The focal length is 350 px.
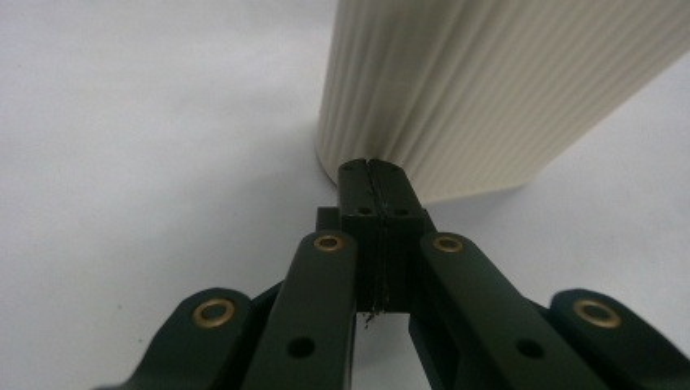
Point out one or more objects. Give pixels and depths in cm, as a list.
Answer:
- cream pump bottle (497, 90): 9.1 cm

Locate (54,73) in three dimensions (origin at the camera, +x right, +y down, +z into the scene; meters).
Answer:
(-0.112, -0.047, 0.134)

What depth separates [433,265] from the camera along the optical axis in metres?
0.067

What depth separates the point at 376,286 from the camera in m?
0.081

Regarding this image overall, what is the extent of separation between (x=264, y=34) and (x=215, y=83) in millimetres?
37

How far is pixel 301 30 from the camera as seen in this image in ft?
0.552

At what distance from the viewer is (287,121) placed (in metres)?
0.143

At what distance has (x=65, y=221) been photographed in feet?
0.362

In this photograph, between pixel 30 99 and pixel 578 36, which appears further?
pixel 30 99

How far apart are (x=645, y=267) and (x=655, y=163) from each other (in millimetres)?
59

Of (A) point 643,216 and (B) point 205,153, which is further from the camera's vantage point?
(A) point 643,216

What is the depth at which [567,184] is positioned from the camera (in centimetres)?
15.2

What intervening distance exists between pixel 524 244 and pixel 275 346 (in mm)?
115

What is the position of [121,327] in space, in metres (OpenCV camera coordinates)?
(-0.064, 0.038, 0.100)

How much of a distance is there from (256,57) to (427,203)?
9.7 cm

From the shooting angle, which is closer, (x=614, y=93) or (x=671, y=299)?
(x=614, y=93)

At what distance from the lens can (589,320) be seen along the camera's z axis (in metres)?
0.056

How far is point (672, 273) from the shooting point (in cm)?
14.0
